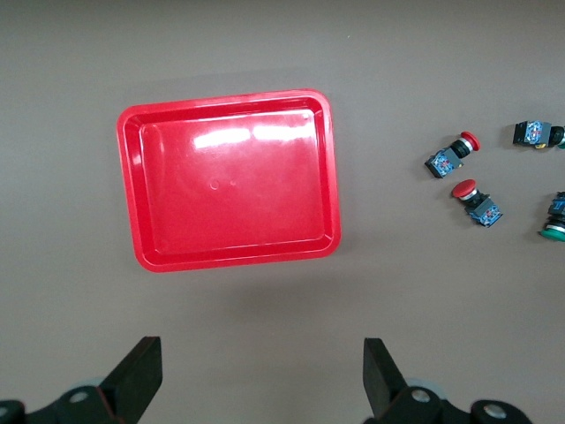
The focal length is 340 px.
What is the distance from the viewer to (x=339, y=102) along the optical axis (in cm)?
54.9

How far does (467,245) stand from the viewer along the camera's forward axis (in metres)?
0.579

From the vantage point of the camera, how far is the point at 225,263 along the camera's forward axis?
1.795 ft

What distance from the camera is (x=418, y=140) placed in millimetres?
558

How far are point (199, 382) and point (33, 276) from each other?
337 millimetres

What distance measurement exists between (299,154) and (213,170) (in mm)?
143

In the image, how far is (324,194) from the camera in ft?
1.819

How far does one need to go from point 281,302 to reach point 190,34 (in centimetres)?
45.8

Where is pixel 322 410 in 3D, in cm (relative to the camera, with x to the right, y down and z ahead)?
(6.7, 34.9, 61.0)

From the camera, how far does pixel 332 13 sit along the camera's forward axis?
0.533 m

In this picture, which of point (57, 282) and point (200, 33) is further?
point (57, 282)

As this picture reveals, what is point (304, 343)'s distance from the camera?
595mm

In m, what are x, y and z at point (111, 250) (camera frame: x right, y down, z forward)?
(-0.292, 0.058, 0.573)

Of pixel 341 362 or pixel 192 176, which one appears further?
pixel 341 362

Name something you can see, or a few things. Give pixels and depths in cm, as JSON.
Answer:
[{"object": "red tray", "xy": [129, 177], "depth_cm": 53.2}]

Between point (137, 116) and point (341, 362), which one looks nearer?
point (137, 116)

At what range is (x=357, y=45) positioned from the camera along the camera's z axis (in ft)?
1.768

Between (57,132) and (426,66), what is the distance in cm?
60.4
